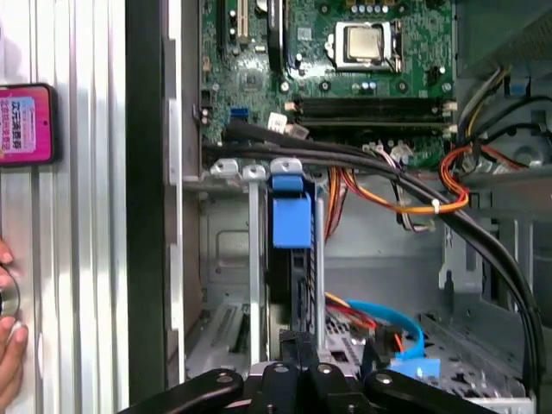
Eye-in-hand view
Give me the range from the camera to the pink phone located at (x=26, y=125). approximately 0.330 m
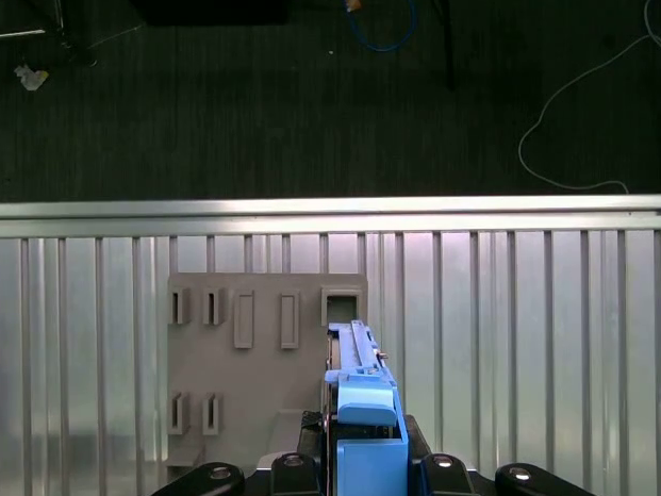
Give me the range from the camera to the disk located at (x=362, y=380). approximately 0.134 m
